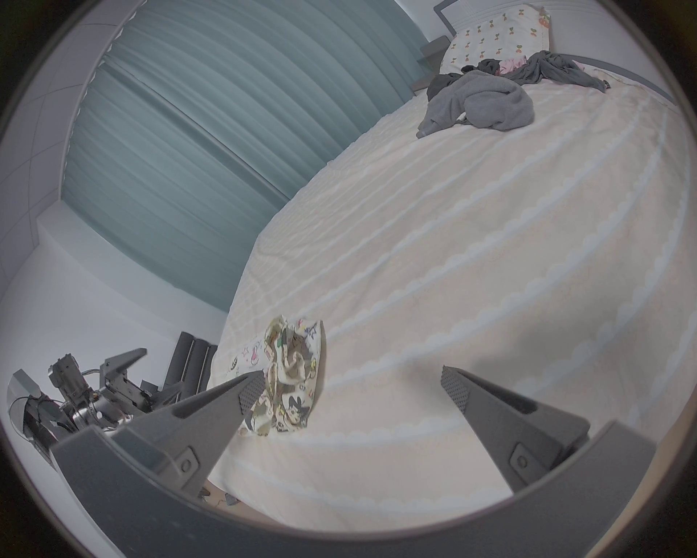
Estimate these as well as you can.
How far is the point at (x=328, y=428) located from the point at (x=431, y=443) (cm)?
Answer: ~12.8 cm
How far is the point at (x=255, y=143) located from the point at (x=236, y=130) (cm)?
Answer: ~17.2 cm
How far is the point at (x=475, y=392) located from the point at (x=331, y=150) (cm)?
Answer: ~156.8 cm
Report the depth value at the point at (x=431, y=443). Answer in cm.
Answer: About 12.6 cm from the camera.
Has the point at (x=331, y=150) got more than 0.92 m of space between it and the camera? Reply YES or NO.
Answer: YES.
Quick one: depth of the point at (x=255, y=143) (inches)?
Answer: Depth: 43.2 in.
